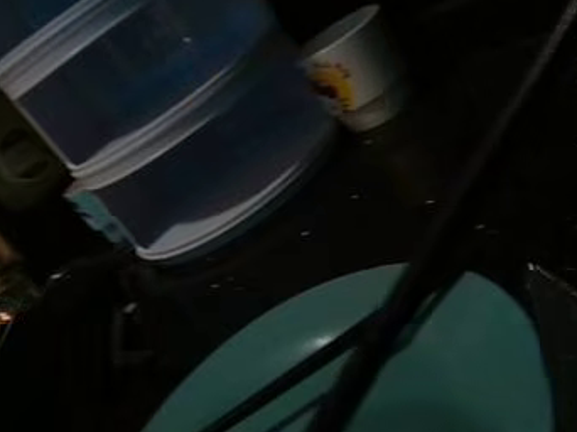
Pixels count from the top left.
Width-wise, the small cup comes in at 69mm.
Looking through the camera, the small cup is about 554mm away.
